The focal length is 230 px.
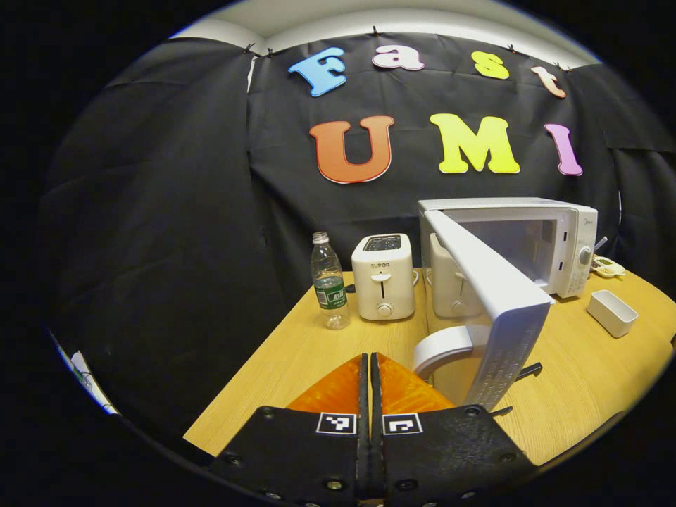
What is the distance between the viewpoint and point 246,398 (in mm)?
263

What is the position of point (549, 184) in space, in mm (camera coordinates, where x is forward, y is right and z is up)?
(555, 825, 330)

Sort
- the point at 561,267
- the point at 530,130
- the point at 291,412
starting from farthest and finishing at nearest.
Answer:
the point at 530,130 → the point at 561,267 → the point at 291,412

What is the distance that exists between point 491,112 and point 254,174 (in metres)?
0.970

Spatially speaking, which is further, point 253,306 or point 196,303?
point 253,306

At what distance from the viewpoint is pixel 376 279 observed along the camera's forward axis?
0.401 m

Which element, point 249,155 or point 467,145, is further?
point 249,155

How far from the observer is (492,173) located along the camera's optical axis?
2.093ft

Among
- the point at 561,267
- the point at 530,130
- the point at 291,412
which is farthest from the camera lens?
the point at 530,130

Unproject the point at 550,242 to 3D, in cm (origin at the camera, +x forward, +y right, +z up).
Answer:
(31.2, 43.6, 2.9)

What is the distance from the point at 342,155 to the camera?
0.726m

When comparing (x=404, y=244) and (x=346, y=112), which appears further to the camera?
(x=346, y=112)

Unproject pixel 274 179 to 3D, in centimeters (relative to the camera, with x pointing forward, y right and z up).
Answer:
(76.4, -23.8, 30.2)

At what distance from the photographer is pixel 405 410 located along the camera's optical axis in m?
0.071

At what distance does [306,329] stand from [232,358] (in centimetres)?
48.3

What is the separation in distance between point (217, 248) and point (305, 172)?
16.55 inches

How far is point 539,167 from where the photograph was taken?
1.818 ft

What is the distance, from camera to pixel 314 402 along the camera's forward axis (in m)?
0.083

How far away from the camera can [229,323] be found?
2.304ft

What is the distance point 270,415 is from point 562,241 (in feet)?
1.757

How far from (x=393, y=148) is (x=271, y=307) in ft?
2.657

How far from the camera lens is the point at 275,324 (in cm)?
85.6

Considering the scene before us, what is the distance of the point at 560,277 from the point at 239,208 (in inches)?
37.67
